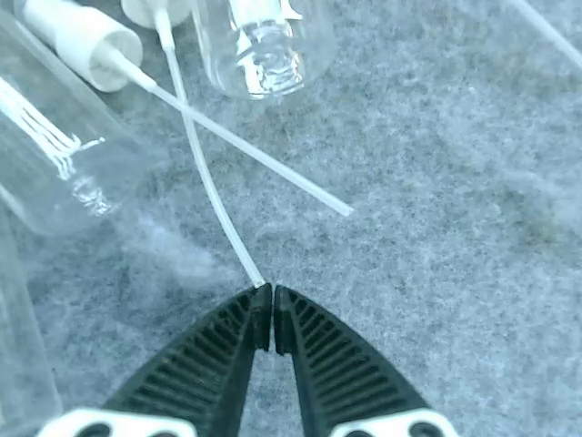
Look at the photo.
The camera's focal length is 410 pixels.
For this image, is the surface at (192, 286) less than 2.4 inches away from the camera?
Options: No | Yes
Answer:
No
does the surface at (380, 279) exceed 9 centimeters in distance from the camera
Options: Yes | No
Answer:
Yes
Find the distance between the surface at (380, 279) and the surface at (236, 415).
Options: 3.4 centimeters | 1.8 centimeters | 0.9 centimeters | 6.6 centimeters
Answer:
6.6 centimeters
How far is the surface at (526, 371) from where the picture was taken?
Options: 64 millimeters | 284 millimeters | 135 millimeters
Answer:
135 millimeters
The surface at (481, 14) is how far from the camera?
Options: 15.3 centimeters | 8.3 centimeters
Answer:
15.3 centimeters
